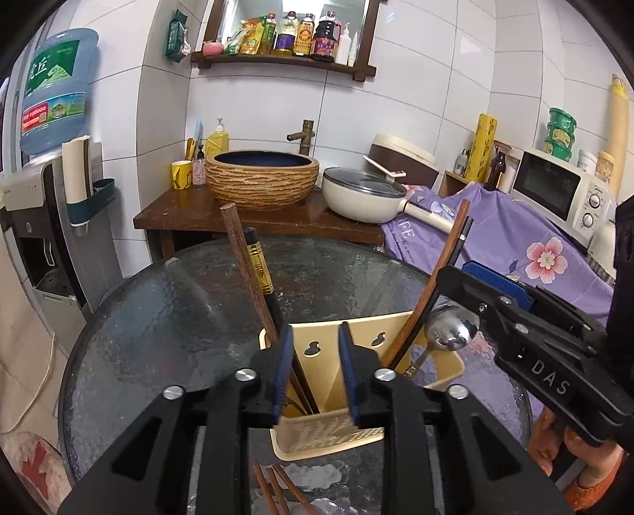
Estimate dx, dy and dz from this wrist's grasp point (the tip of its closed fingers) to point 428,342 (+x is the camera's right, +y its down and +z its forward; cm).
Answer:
(9.4, 2.8, 5.0)

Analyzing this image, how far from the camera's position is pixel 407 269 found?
567mm

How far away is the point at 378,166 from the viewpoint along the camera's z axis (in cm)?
72.6

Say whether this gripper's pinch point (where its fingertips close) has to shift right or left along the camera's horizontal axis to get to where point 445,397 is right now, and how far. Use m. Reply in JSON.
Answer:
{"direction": "right", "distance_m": 0.041}

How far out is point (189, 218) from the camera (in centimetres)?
62.3

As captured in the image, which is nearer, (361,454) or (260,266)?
(260,266)

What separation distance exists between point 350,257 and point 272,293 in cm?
44.3

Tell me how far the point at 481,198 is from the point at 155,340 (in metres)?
1.140

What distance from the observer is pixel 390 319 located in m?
0.190

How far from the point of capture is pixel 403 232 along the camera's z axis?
0.738 metres

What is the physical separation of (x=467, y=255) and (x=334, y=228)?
0.428 meters

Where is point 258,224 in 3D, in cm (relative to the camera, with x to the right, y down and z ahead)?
(-15.8, -11.5, 64.8)

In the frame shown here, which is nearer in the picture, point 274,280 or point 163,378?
point 163,378

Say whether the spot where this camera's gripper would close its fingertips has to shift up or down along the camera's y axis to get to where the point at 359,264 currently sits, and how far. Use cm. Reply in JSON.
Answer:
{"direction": "up", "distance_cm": 4.0}

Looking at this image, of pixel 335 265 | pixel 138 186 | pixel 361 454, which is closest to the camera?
pixel 361 454

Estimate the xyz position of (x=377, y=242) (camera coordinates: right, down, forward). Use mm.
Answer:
(186, -76, 727)

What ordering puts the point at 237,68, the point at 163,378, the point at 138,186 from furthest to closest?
the point at 237,68 > the point at 138,186 > the point at 163,378

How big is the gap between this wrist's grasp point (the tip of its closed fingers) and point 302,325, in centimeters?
3.9

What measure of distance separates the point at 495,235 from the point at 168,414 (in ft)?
3.183

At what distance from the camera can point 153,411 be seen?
0.051 meters

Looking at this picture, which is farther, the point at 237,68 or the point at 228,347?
the point at 237,68

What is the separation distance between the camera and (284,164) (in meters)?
0.896

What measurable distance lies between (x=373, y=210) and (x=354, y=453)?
0.619 m

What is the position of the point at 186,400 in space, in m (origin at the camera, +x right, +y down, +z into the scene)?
(-0.041, 0.043, 0.061)

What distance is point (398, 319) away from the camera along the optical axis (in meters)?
0.193

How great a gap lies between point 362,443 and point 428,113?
4.108 ft

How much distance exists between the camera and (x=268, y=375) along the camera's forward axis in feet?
0.257
